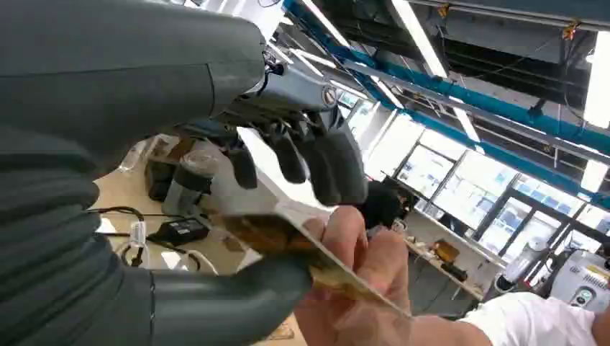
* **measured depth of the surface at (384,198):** 89.7 inches
